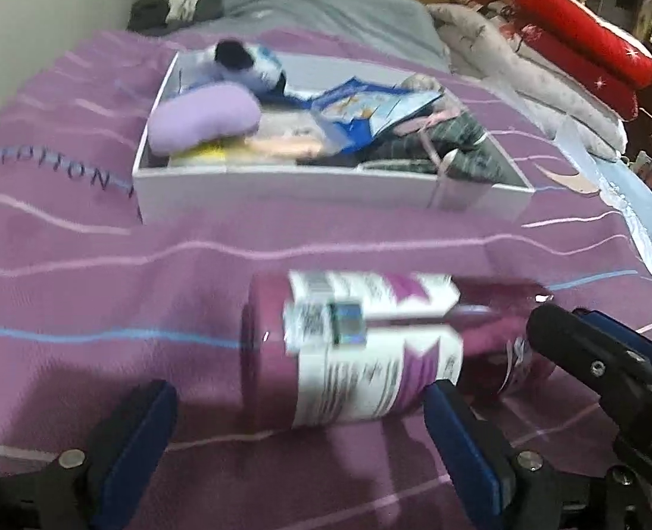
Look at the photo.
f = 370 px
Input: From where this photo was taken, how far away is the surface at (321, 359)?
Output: 0.105 meters
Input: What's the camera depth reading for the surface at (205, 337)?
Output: 0.129 meters
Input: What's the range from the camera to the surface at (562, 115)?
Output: 0.730 meters
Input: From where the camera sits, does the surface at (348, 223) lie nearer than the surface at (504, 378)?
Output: no
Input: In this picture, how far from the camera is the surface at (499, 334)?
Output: 0.130 meters
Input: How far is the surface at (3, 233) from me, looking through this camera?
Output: 0.126 meters
